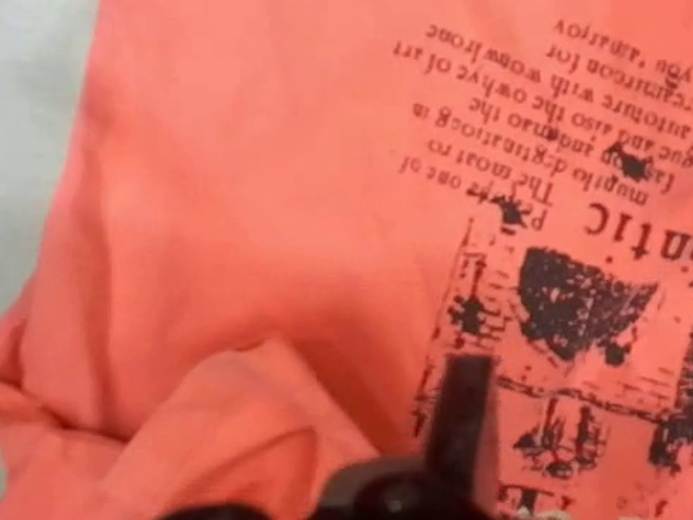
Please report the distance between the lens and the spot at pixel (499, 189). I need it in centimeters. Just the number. 36
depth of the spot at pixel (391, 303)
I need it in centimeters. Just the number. 38
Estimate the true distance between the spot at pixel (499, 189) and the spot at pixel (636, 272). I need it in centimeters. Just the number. 6
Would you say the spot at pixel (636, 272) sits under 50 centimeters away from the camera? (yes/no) Yes
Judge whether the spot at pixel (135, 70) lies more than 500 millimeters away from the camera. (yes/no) No
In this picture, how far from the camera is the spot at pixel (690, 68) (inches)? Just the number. 13
